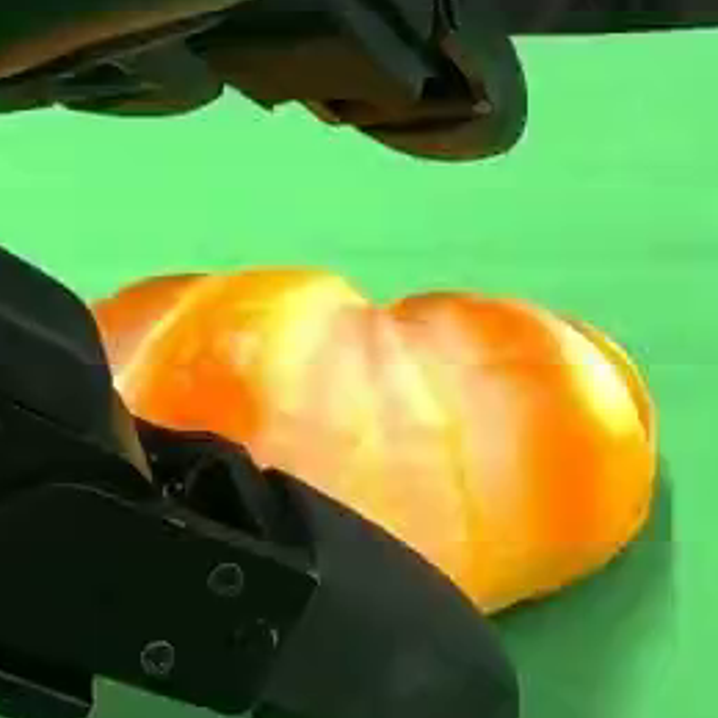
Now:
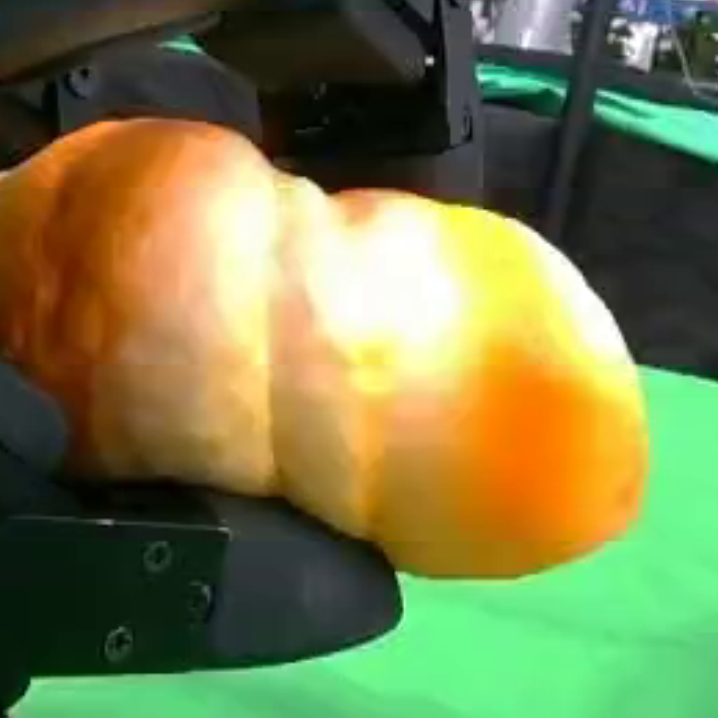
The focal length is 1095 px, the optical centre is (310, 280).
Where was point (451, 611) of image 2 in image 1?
[652, 268]
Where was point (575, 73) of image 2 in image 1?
out of view
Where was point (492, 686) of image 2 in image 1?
[713, 316]
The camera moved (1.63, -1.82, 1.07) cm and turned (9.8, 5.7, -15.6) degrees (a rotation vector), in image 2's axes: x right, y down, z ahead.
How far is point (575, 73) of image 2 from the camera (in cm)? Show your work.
Same point in image 1: out of view, so can't triangulate
Depth ≈ 89.4 cm
